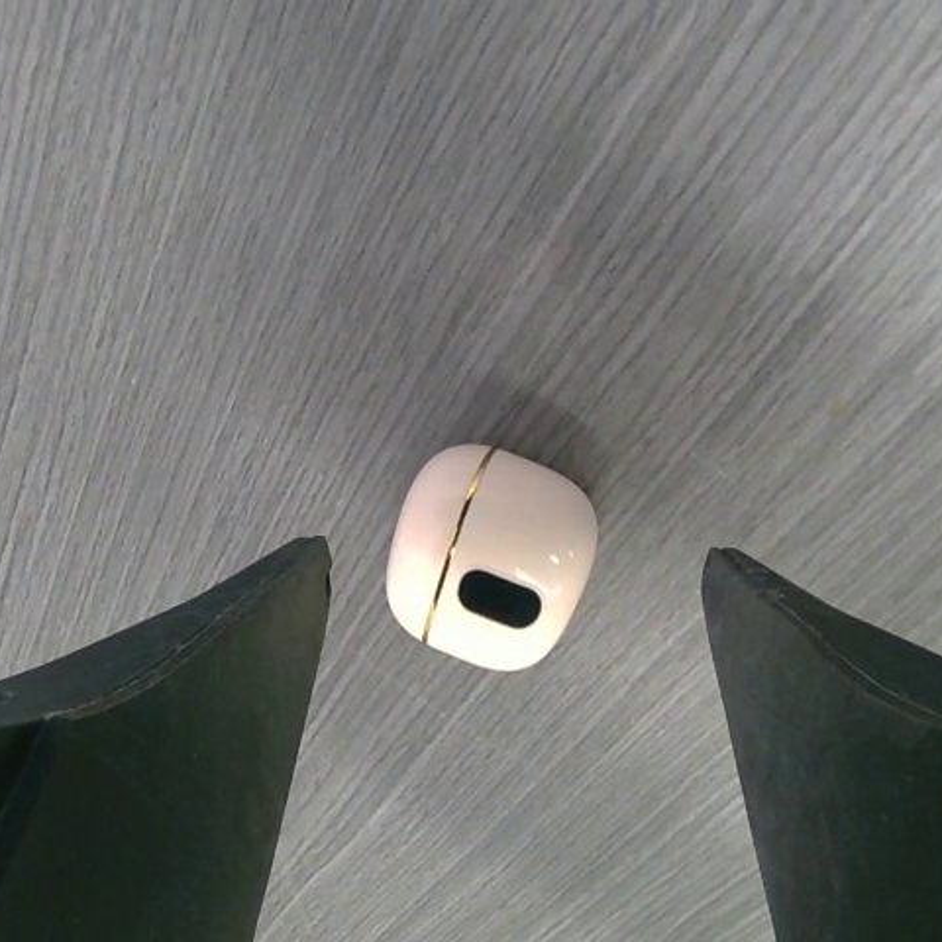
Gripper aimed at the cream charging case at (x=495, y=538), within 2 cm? Yes.
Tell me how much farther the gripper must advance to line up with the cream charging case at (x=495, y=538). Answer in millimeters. 11
